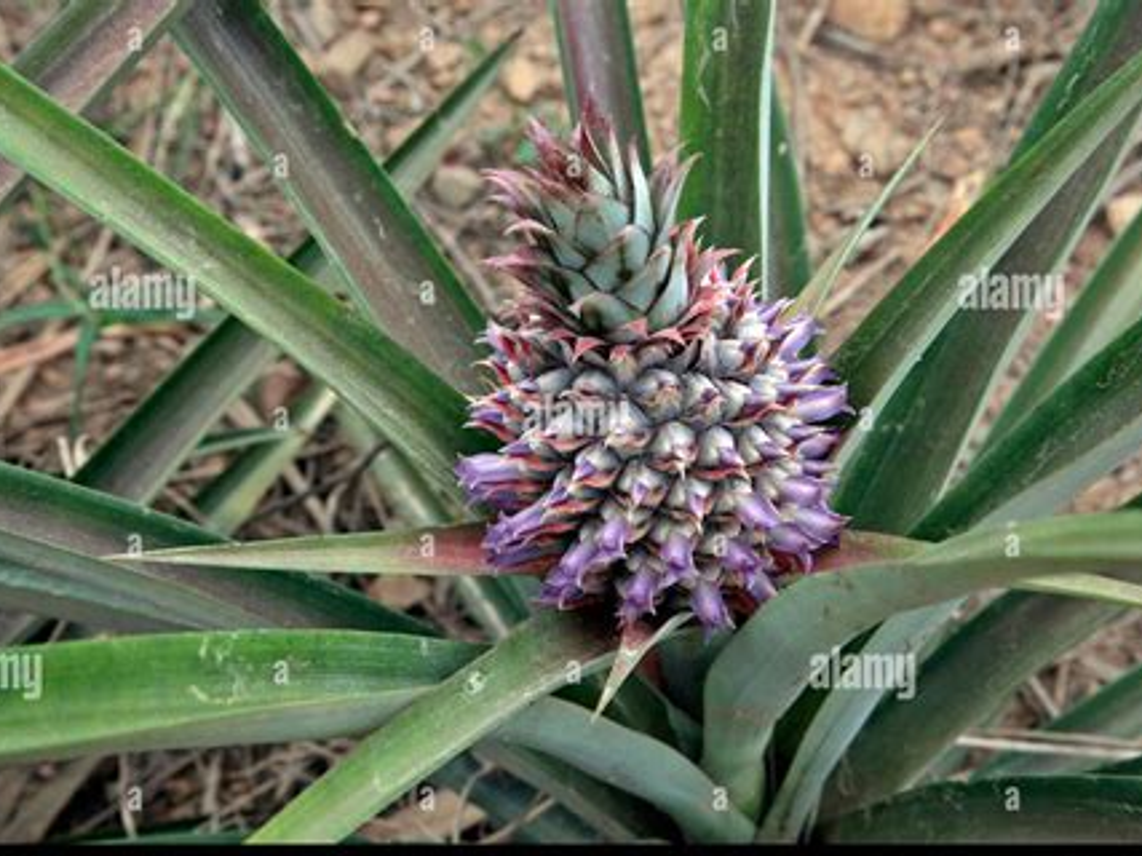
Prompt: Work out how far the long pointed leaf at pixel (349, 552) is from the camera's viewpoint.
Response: 27.3 inches

